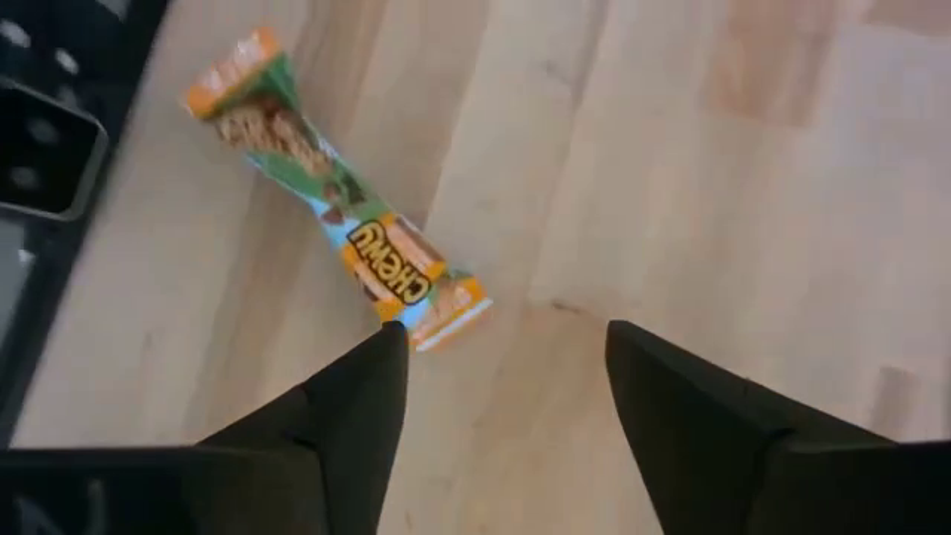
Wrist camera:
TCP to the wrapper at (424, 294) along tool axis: 2.6 inches
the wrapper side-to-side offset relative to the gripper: 1.1 inches left
